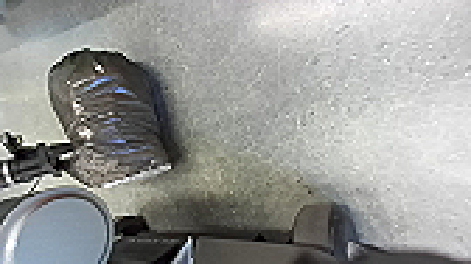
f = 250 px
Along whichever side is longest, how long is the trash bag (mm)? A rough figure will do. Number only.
280

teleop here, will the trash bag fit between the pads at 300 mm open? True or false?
true

